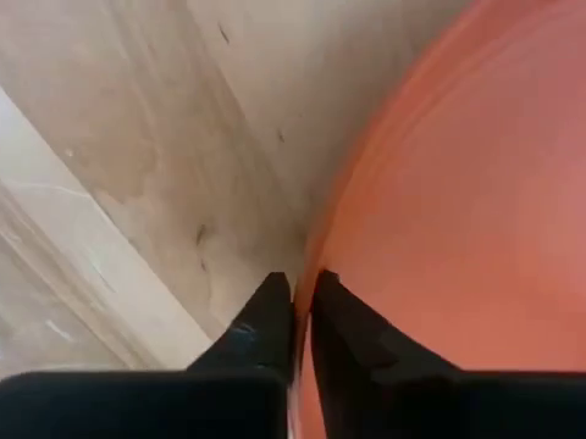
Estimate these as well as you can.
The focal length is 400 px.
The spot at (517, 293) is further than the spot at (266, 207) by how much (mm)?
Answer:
Close to 27 mm.
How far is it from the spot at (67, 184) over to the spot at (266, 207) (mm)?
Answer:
approx 53 mm
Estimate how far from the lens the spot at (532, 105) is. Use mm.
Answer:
It's roughly 115 mm from the lens.
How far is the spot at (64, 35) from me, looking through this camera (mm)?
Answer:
Around 86 mm.
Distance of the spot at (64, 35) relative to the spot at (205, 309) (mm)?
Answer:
approx 83 mm
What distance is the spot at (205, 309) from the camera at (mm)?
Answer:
The depth is 123 mm.
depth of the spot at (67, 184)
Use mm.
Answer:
98 mm from the camera.
